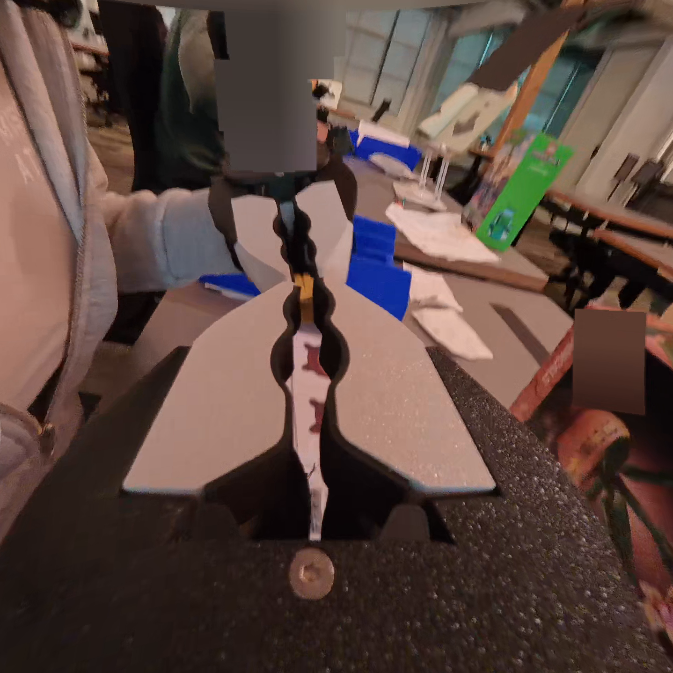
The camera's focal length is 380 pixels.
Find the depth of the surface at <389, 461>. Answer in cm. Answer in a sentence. The camera is 7.0cm from the surface at <389, 461>.
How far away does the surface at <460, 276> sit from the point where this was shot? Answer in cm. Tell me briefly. About 83.8cm.
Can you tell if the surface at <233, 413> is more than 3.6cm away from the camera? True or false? True.
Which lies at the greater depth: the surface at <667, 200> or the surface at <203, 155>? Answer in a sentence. It would be the surface at <667, 200>.
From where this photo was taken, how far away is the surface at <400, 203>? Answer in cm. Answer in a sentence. It's about 104.9cm away.
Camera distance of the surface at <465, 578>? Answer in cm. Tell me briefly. Around 5.2cm.
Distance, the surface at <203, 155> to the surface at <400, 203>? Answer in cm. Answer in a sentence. I'd say 54.1cm.
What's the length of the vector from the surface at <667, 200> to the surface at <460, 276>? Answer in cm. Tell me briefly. Best guess: 287.2cm.
